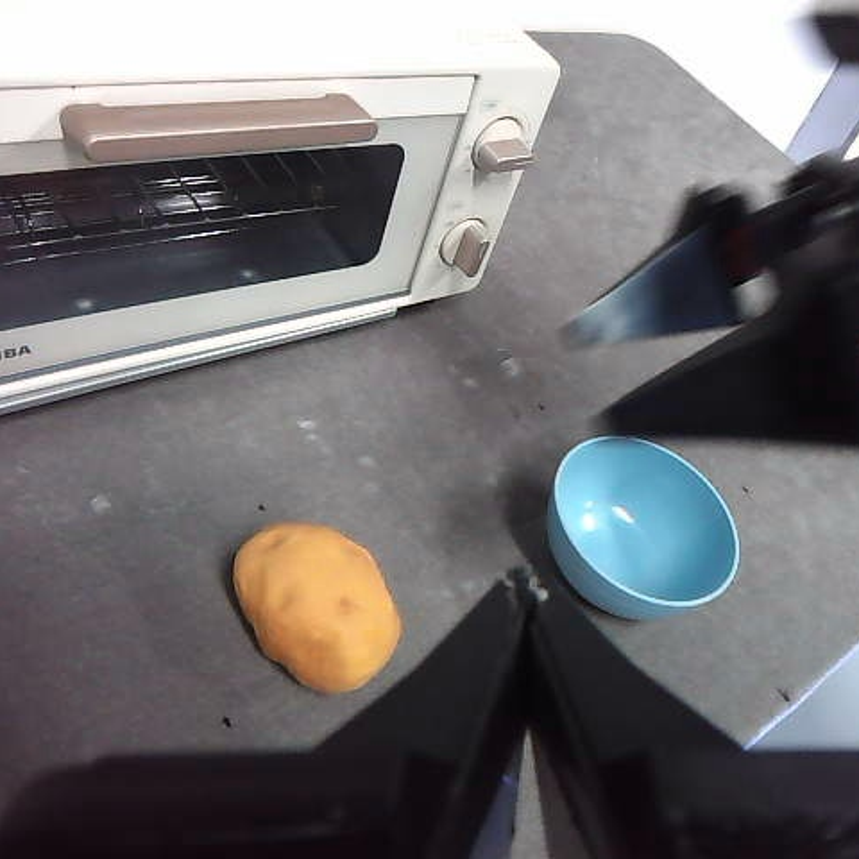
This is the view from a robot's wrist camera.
orange-brown potato position in the image - (314,607)
fingertip plane to the cream oven seen at (208,197) - 324 mm
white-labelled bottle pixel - not in view
